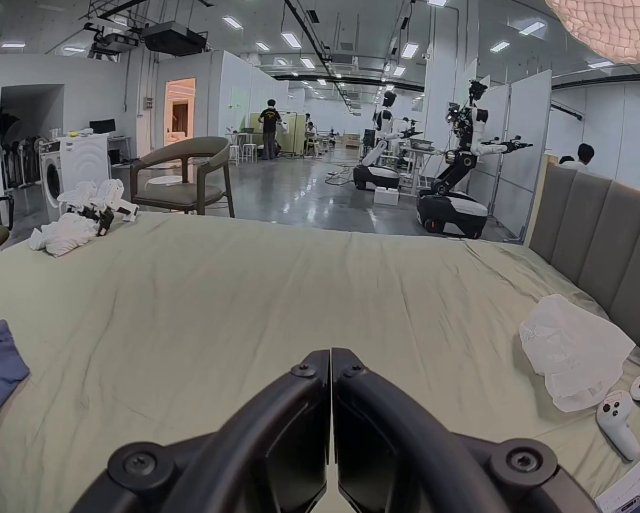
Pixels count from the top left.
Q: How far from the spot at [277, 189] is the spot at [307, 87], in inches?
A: roughly 178.3in
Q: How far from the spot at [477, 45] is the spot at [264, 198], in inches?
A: roughly 219.6in
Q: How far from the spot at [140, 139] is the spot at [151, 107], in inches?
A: roughly 39.1in
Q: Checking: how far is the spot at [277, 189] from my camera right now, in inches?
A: roughly 150.0in
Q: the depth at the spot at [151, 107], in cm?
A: roughly 590.4cm
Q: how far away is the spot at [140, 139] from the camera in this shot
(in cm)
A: roughly 590.6cm
